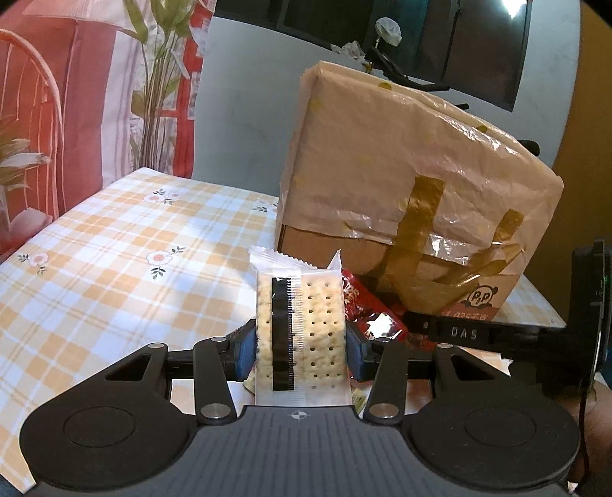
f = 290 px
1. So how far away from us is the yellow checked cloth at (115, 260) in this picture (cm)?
About 27.6 centimetres
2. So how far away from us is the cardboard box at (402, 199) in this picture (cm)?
About 22.0 centimetres
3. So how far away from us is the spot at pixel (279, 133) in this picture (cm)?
About 132.4 centimetres
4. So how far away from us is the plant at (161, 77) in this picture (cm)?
About 50.2 centimetres
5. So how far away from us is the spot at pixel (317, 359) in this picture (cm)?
About 12.3 centimetres
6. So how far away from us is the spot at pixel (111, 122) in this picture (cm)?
About 41.7 centimetres
